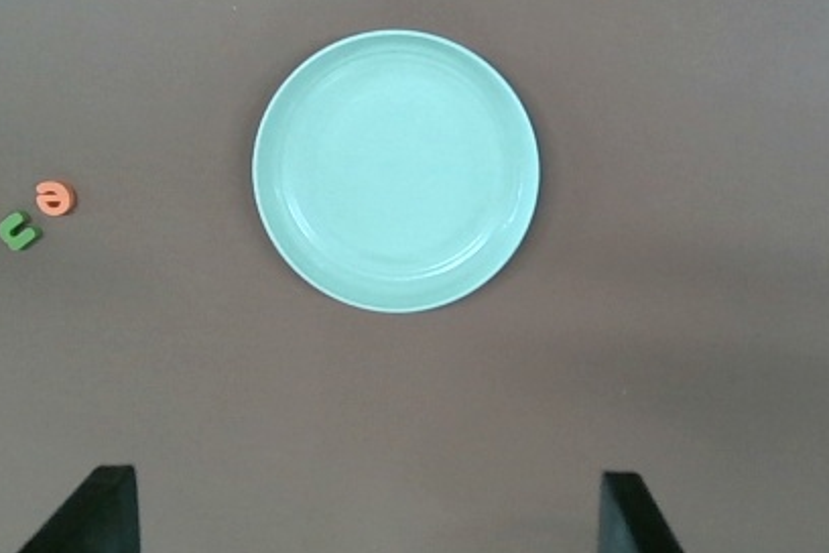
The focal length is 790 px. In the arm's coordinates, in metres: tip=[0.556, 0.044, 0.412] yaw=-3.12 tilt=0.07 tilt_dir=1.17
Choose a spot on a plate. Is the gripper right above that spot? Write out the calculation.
Plate: at (397, 159)
Going straight down, the gripper lands at: (423, 182)
Error right in the picture: about -0.019 m
Error up in the picture: about 0.016 m
Picture right, in the arm's axes = (cos(yaw), sin(yaw)) = (cos(-3.12), sin(-3.12)) = (-1.000, -0.022)
Picture up, in the arm's axes = (-sin(yaw), cos(yaw)) = (0.022, -1.000)
Move = error right * picture right + error up * picture up = -0.019 * (-1.000, -0.022) + 0.016 * (0.022, -1.000) = (0.019, -0.016) m
Goal = tip + move = (0.556, 0.044) + (0.019, -0.016) = (0.575, 0.028) m
Distance to move = sqrt(0.019^2 + (-0.016)^2) = 0.025 m
Lined up (within 0.02 m)? 0.025 >= 0.02, so no
